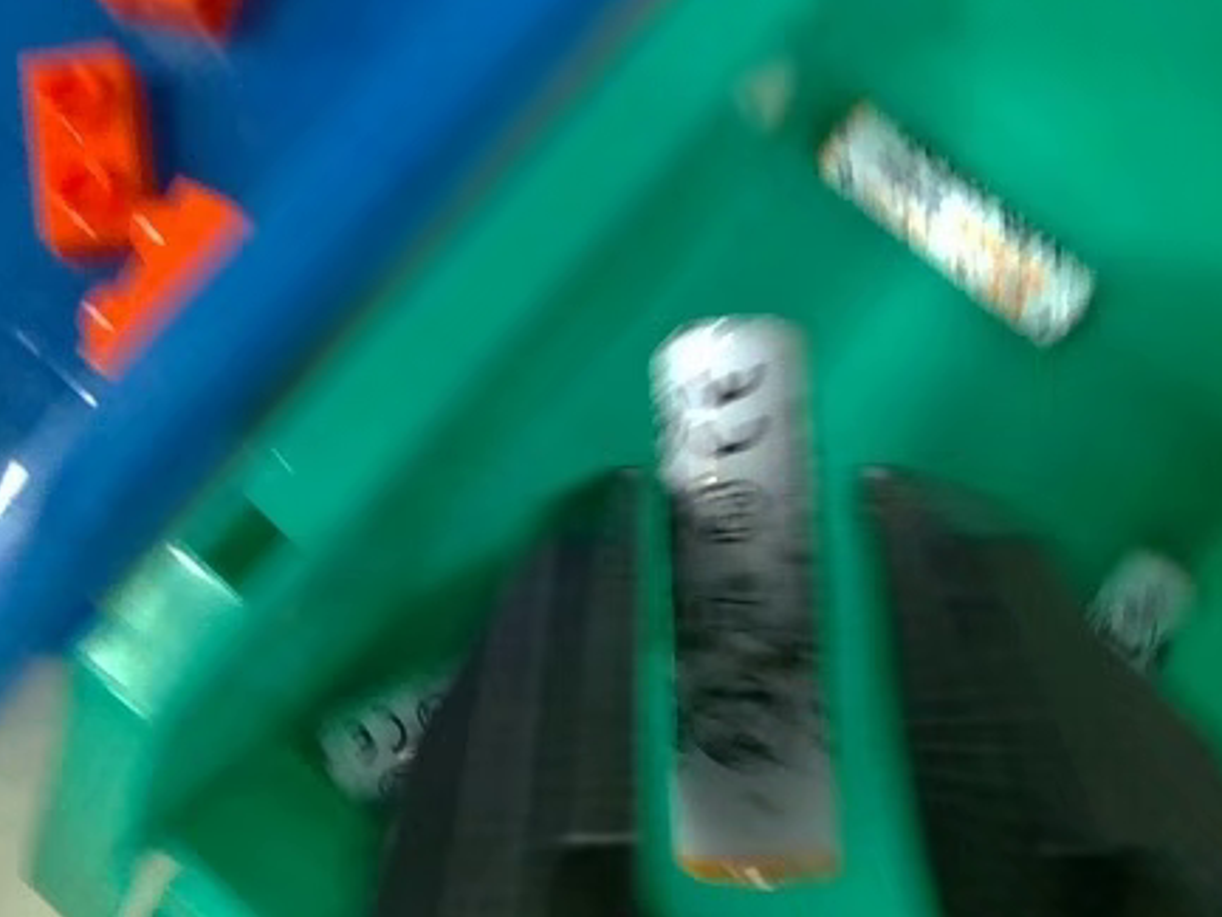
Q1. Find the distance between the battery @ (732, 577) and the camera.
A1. That's 0.099 meters.

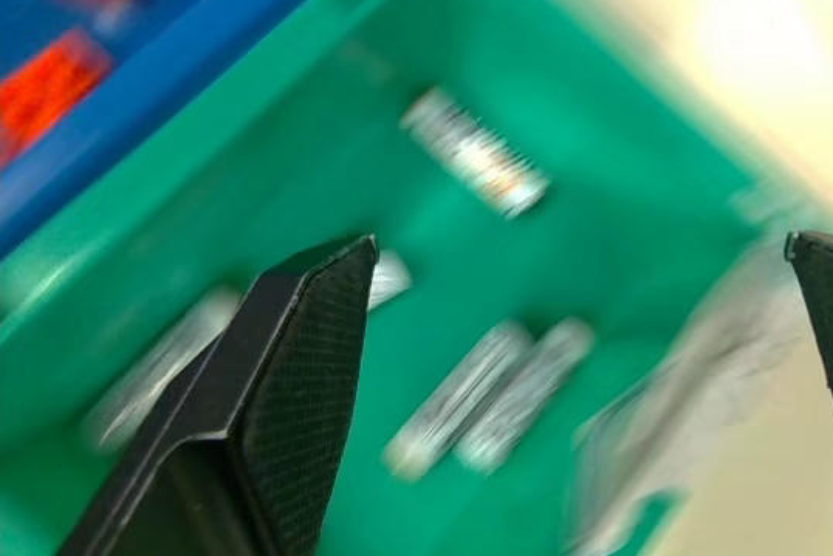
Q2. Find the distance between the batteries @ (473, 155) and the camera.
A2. That's 0.206 meters.

